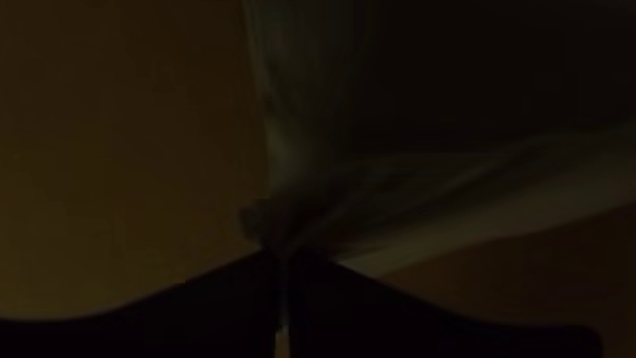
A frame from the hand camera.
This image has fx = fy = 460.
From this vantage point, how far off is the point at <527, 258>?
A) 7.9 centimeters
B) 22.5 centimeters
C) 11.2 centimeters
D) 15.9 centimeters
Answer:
B)
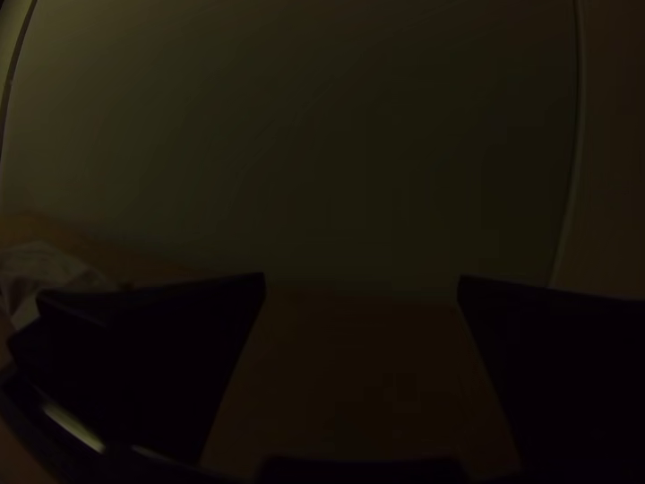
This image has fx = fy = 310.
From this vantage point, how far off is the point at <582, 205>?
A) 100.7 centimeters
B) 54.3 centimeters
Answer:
B)
